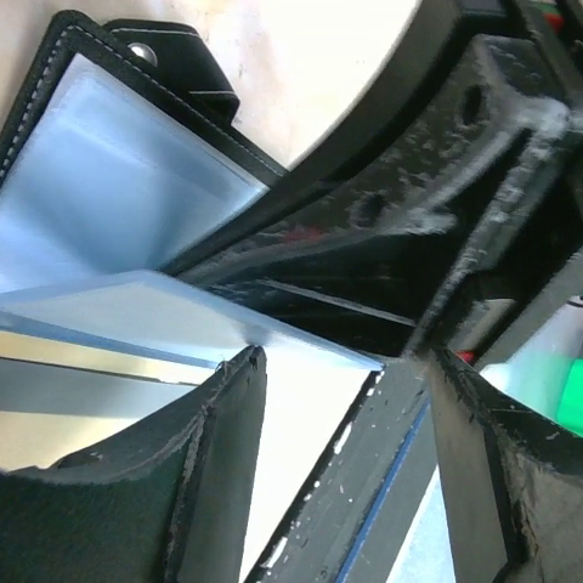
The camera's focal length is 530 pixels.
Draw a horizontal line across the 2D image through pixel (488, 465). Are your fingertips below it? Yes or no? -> No.
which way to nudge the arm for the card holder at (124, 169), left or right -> Left, I think.
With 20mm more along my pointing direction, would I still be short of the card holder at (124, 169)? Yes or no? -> yes
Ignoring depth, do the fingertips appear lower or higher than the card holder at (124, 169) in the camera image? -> The fingertips are lower in the camera image.
